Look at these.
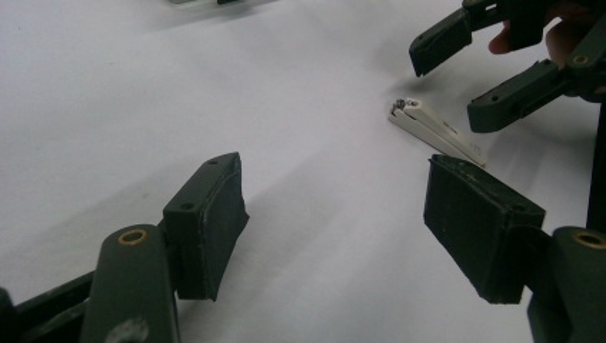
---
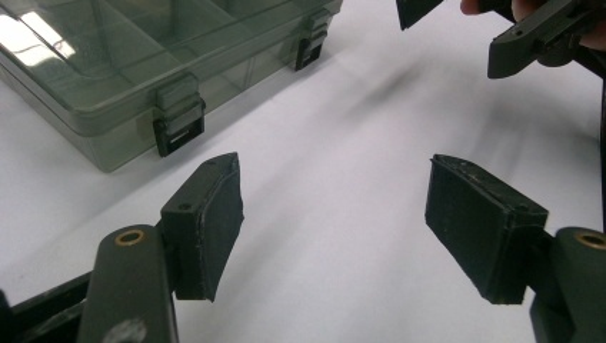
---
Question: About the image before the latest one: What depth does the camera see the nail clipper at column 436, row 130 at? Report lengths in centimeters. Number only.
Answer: 18.2

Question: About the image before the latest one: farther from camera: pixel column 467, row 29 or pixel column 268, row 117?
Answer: pixel column 467, row 29

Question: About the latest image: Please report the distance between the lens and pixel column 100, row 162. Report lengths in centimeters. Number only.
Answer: 13.9

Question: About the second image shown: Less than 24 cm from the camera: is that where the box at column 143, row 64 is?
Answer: Yes

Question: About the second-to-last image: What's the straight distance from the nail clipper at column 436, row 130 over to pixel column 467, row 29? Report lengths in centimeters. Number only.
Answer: 7.0

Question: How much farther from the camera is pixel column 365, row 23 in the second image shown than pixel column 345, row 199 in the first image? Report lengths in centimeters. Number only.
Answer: 15.8

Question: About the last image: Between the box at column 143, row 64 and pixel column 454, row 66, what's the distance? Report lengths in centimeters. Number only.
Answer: 28.3

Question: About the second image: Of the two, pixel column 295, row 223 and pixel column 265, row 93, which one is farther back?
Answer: pixel column 265, row 93

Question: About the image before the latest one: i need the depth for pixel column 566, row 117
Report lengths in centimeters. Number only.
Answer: 28.3

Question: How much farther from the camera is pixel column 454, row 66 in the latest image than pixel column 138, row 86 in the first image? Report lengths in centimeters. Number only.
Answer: 17.3

